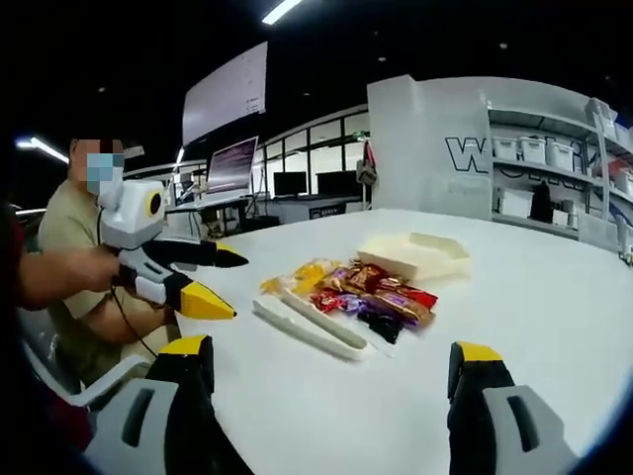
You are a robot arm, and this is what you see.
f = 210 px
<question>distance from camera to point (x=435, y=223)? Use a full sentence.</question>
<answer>The camera sees point (x=435, y=223) at a depth of 78.4 cm.</answer>
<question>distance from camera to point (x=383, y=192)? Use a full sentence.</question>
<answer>The camera sees point (x=383, y=192) at a depth of 277.3 cm.</answer>
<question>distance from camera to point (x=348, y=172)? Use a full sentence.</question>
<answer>The camera sees point (x=348, y=172) at a depth of 345.7 cm.</answer>
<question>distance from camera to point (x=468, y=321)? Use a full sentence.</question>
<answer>The camera sees point (x=468, y=321) at a depth of 18.9 cm.</answer>
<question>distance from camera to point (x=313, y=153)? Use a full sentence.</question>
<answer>The camera sees point (x=313, y=153) at a depth of 426.3 cm.</answer>
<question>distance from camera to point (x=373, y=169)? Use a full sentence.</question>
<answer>The camera sees point (x=373, y=169) at a depth of 269.0 cm.</answer>
